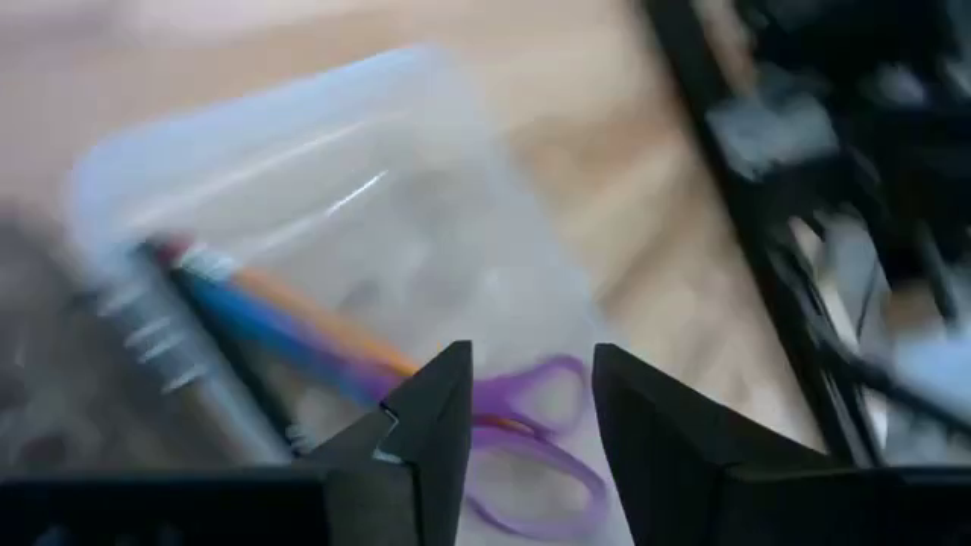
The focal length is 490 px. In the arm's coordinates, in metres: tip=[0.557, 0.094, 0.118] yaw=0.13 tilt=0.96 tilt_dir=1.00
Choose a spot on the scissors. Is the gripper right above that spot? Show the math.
Scissors: at (530, 454)
Going straight down, the gripper lands at: (347, 392)
Error right in the image ~ 0.092 m
Error up in the image ~ -0.022 m
Image right, in the arm's axes = (cos(yaw), sin(yaw)) = (cos(0.13), sin(0.13)) = (0.992, 0.130)
Image up, in the arm's axes = (-sin(yaw), cos(yaw)) = (-0.130, 0.992)
Move = error right * image right + error up * image up = 0.092 * (0.992, 0.130) + (-0.022) * (-0.130, 0.992) = (0.094, -0.010) m
New position = tip + move = (0.557, 0.094) + (0.094, -0.010) = (0.651, 0.084) m
Length of the move = sqrt(0.094**2 + (-0.010)**2) = 0.095 m
Lined up (within 0.02 m)? 0.095 >= 0.02, so no
